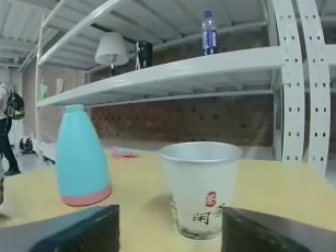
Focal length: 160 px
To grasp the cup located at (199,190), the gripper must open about 55 millimeters.
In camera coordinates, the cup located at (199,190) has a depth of 125 millimeters.
